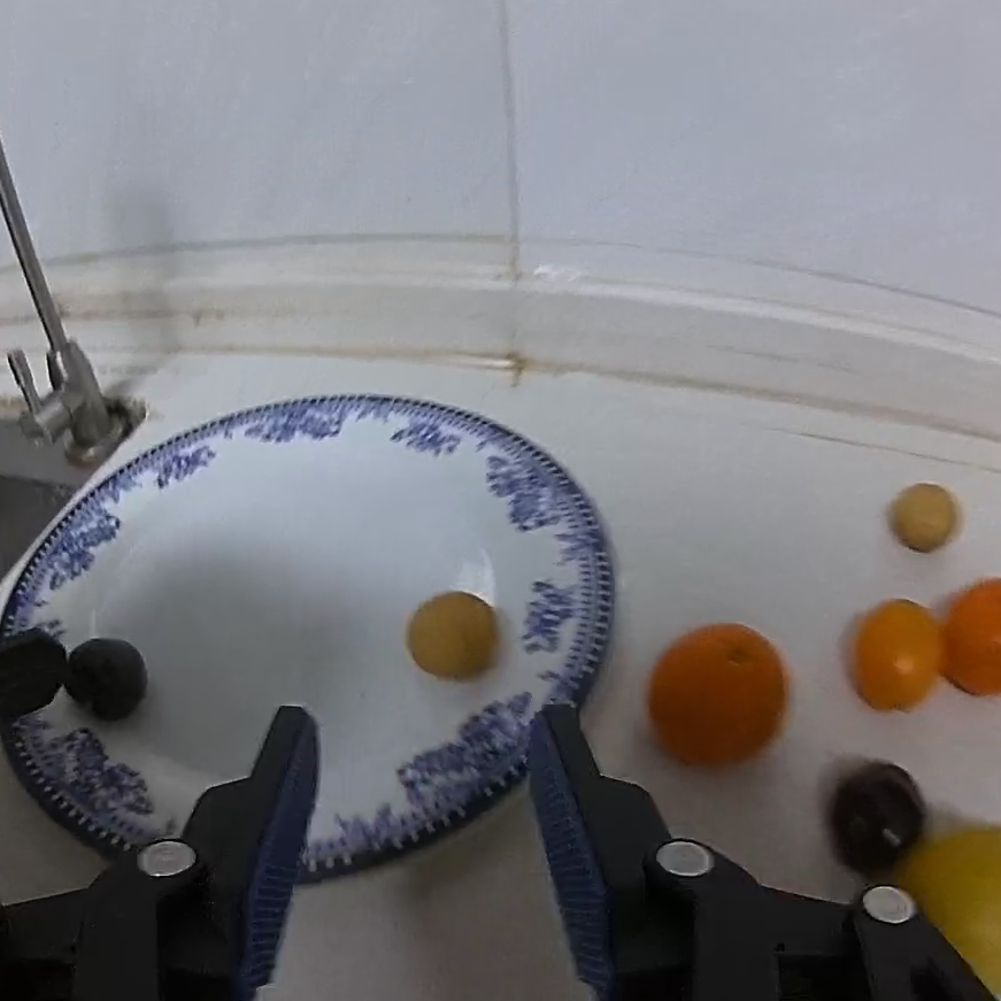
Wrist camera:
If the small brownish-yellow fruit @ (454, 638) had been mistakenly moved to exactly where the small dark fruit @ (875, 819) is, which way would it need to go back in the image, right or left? left
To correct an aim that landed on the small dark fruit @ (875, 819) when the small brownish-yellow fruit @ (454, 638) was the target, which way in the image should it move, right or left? left
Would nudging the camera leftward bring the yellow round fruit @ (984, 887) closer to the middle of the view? no
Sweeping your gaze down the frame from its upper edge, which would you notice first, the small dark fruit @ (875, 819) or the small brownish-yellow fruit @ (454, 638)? the small brownish-yellow fruit
